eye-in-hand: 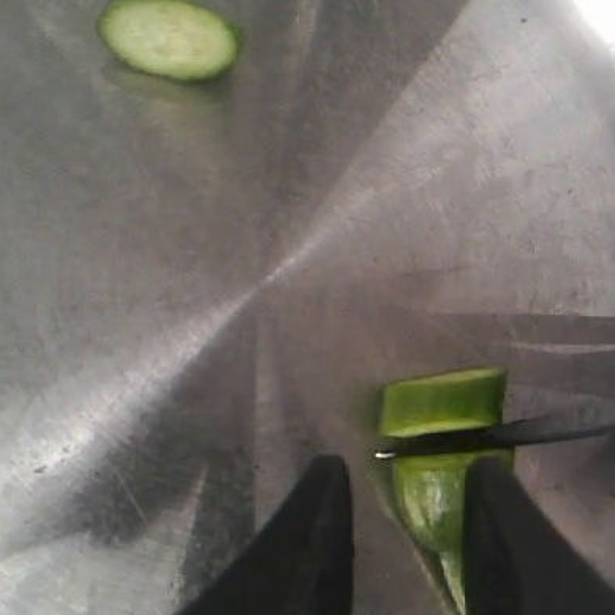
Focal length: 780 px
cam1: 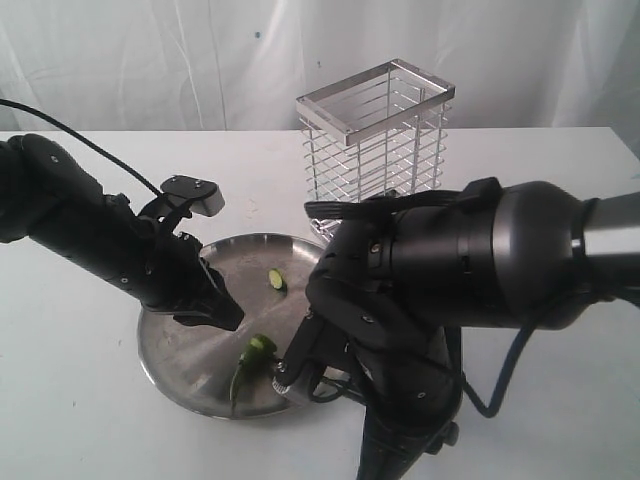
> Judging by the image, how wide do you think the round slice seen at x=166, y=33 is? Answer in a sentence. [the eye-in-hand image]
In reality, the round slice seen at x=166, y=33 is 17 millimetres wide.
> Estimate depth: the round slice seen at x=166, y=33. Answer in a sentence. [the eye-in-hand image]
From where the picture was taken, the round slice seen at x=166, y=33 is about 158 millimetres away.
